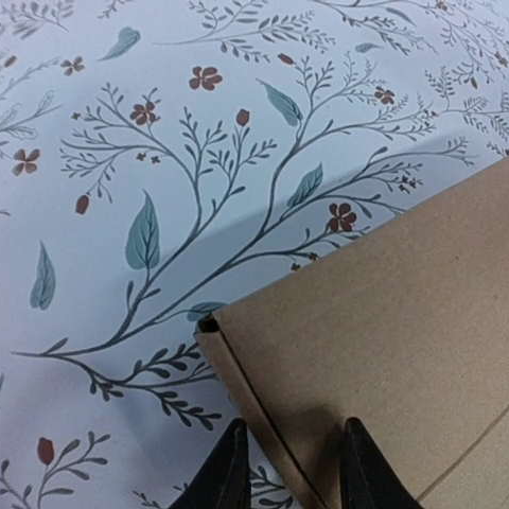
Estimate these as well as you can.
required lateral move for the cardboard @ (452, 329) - Right.
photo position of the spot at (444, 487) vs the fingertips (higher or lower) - Lower.
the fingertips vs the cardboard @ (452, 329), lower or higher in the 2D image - Lower.
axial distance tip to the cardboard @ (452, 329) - 2.8 centimeters.
